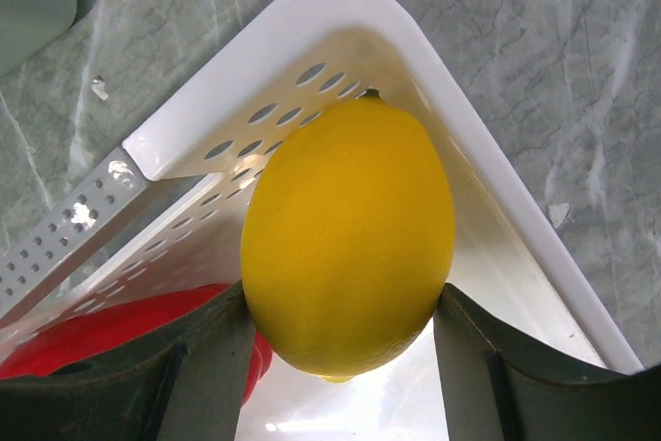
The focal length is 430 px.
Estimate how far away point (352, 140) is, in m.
0.11
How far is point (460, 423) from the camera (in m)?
0.11
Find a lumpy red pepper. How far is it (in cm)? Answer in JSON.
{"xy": [91, 333], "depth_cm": 14.7}
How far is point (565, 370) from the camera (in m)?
0.07
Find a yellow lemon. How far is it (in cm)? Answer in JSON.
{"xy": [345, 254], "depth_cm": 11.1}
